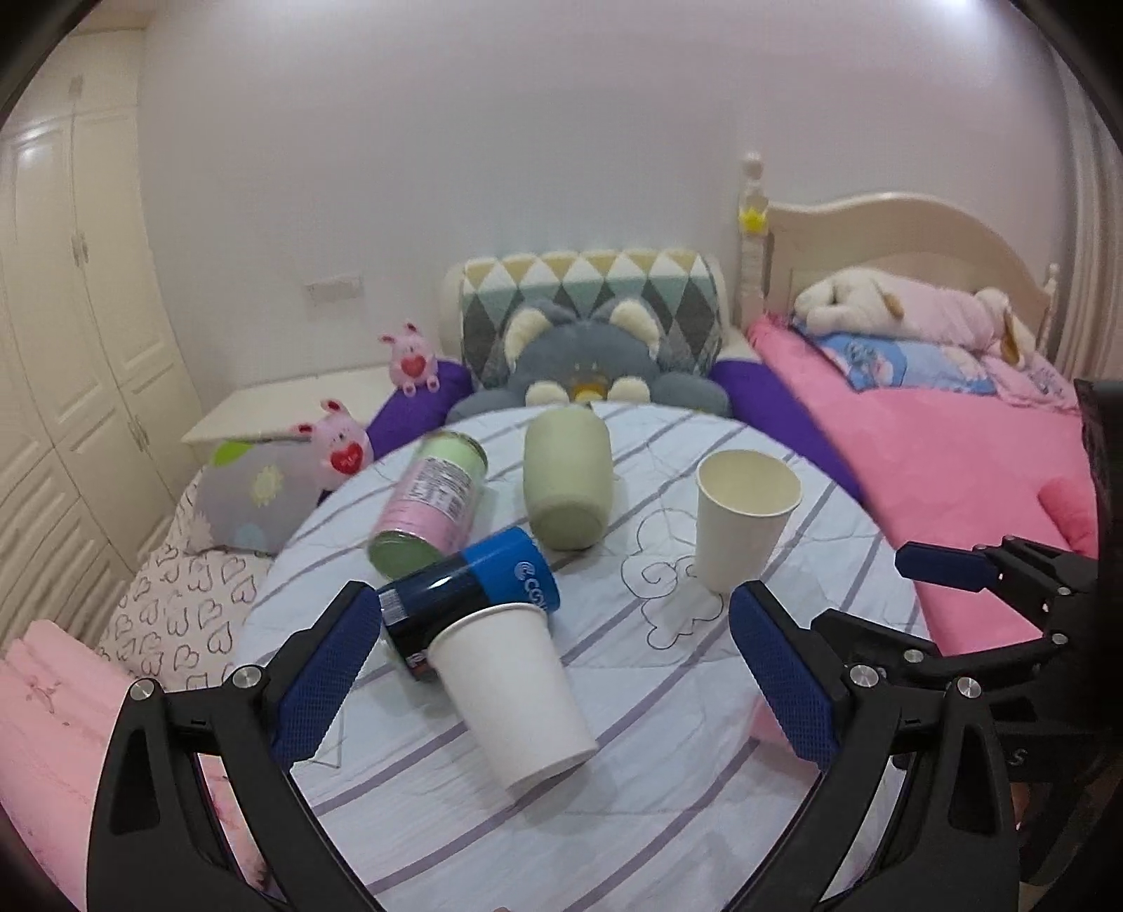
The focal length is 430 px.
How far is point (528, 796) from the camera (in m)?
0.177
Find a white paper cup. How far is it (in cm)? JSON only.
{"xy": [516, 694], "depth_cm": 18.1}
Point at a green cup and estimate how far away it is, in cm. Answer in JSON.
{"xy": [565, 485], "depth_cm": 30.6}
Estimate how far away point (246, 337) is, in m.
1.287
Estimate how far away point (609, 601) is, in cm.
28.5
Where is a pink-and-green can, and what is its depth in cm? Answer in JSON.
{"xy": [428, 513], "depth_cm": 28.9}
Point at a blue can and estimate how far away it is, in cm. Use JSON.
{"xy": [470, 595], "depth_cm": 23.2}
